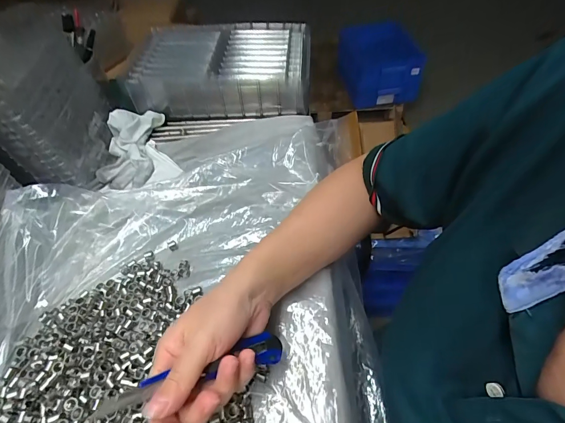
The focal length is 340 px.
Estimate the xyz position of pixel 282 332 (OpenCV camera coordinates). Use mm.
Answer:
(0, 117, 329)

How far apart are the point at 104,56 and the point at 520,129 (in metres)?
0.84

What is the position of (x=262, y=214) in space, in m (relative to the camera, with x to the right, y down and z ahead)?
(-0.025, 0.003, 0.421)

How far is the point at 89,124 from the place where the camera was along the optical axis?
46.1cm

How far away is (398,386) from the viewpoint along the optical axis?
268mm

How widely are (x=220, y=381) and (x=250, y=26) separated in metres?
0.59

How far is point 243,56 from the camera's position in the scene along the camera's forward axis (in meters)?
0.55

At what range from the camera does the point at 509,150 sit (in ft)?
0.70

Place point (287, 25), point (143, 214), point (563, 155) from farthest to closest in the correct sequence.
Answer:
point (287, 25) > point (143, 214) > point (563, 155)

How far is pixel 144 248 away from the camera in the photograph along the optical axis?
398 mm

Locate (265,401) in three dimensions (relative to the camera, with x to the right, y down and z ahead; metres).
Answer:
(-0.015, 0.164, 0.294)

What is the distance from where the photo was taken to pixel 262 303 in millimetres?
290

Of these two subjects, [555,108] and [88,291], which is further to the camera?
[88,291]

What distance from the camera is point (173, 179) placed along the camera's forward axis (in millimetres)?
458

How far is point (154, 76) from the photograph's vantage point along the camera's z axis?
511 millimetres

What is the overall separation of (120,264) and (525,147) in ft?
1.28

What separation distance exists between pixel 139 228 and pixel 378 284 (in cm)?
68.1

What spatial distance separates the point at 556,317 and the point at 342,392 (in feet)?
0.59

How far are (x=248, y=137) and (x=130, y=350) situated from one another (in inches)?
12.06

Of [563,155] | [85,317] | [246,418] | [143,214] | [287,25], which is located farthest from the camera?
[287,25]

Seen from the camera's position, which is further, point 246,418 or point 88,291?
point 88,291

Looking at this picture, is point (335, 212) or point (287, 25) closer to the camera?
point (335, 212)

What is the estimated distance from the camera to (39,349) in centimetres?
32.3
